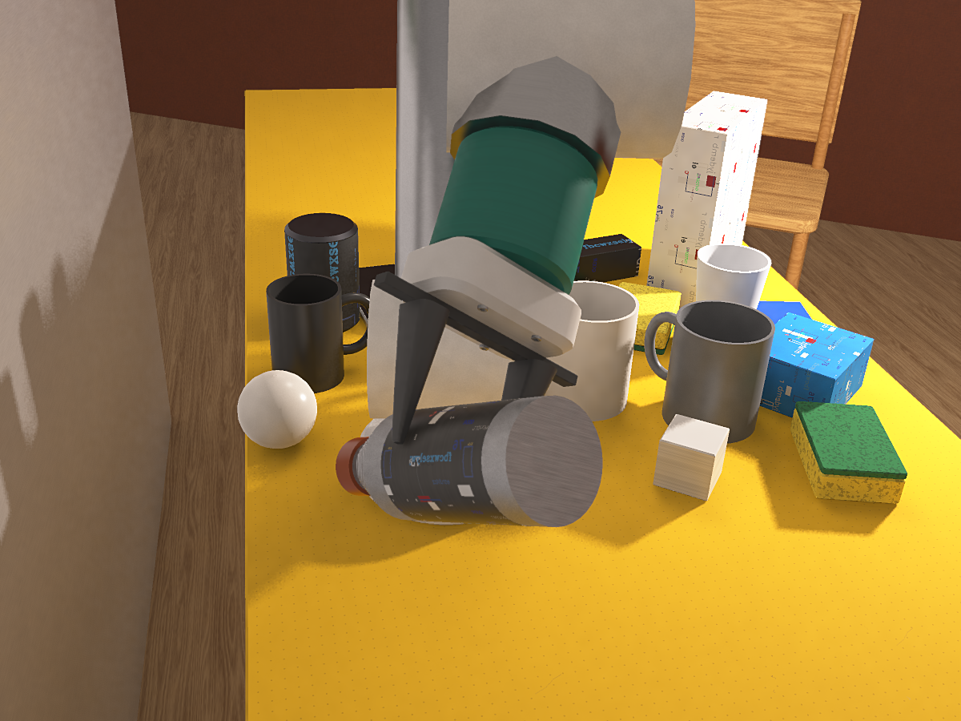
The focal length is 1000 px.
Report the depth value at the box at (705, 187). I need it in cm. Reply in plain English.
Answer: Maybe 105.7 centimetres.
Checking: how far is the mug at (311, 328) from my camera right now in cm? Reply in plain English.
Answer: Around 91.0 centimetres.
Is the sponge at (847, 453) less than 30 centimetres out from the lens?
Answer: No.
